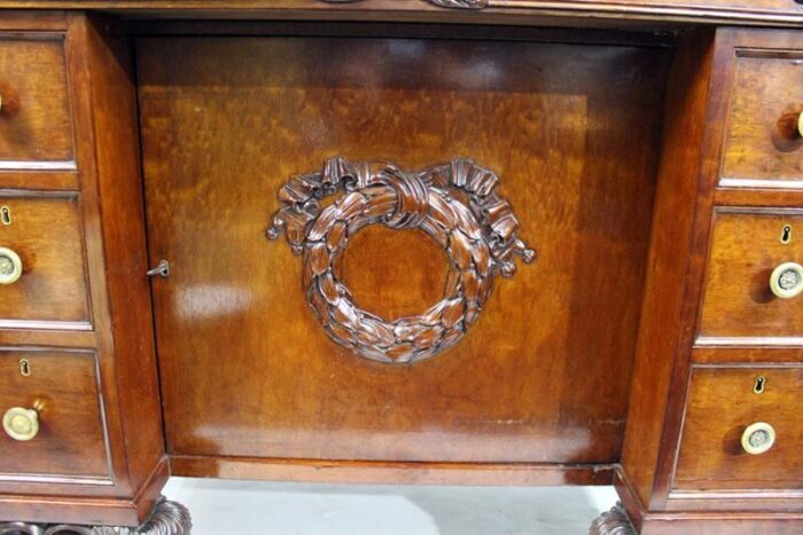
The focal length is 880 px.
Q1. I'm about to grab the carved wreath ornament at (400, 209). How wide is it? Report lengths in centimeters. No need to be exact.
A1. 32

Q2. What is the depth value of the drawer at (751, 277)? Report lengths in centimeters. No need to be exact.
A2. 98

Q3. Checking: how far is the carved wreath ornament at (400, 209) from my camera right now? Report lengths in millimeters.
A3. 1057

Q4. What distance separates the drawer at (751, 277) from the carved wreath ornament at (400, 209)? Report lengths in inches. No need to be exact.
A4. 16

